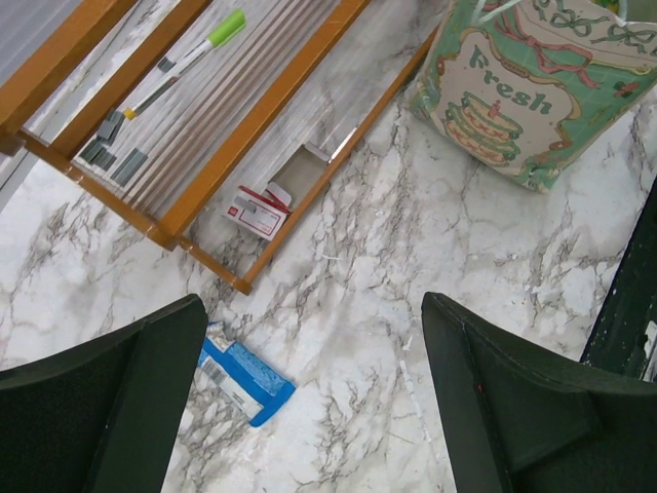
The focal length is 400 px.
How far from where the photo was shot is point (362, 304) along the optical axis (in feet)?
1.53

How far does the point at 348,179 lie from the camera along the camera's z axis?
0.50m

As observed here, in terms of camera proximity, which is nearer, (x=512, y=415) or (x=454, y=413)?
(x=512, y=415)

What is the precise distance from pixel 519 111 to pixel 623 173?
0.24m

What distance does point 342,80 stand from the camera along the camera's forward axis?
52.6cm

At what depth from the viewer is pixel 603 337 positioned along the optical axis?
449 mm

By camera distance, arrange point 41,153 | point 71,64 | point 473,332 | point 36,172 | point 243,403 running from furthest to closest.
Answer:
1. point 36,172
2. point 243,403
3. point 41,153
4. point 71,64
5. point 473,332

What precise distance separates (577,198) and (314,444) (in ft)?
1.38

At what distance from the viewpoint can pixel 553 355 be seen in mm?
87

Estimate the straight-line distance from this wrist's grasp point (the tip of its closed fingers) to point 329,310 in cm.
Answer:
32.1

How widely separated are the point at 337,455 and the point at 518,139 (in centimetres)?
37.6

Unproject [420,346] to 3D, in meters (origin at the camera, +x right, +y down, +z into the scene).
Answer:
(0.100, 0.107, 0.455)

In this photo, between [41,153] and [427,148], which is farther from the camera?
[427,148]

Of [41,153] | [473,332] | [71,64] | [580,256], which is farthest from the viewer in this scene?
[580,256]

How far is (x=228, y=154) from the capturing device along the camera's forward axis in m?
0.34

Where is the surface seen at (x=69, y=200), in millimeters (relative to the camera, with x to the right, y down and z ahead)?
(-335, -65, 508)

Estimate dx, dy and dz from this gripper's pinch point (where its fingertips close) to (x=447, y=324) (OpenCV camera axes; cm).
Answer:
(4.1, 0.3, -2.9)

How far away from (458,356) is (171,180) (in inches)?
18.56

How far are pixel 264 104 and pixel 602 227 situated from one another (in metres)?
0.41

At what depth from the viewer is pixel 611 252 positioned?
0.47m

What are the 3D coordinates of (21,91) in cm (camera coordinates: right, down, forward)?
(-15.9, -8.2, 20.4)

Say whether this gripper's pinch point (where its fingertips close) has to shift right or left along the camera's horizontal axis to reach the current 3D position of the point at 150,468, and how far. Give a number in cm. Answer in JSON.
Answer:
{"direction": "left", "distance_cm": 4.0}

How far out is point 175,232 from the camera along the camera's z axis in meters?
0.32

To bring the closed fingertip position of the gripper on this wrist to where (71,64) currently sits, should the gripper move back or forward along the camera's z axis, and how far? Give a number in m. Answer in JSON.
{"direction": "forward", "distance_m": 0.063}

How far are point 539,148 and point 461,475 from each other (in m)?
0.36

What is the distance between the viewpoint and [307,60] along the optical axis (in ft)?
1.16

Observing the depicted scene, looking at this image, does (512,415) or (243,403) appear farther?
(243,403)
